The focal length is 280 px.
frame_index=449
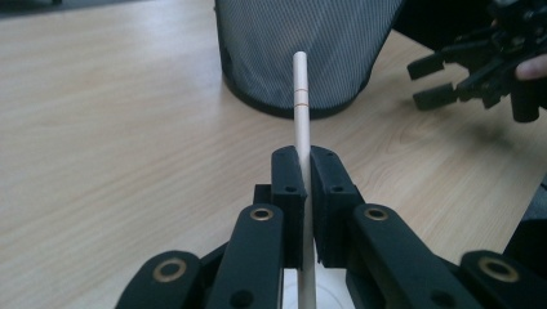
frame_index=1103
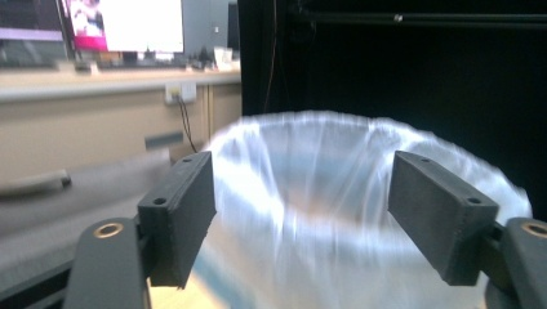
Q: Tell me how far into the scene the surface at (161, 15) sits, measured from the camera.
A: 161.6 centimeters
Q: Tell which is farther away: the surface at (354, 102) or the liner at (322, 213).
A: the surface at (354, 102)
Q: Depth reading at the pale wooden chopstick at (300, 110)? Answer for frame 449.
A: 13.2 centimeters
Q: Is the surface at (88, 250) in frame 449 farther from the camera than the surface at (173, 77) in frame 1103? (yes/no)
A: no
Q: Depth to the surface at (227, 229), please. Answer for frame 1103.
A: 16.6 centimeters
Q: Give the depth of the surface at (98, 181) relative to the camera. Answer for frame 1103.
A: 177.5 centimeters
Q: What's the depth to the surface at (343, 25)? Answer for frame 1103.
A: 120.2 centimeters
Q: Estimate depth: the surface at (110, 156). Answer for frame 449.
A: 25.8 centimeters
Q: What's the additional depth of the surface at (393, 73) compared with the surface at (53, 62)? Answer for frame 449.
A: 9.4 centimeters
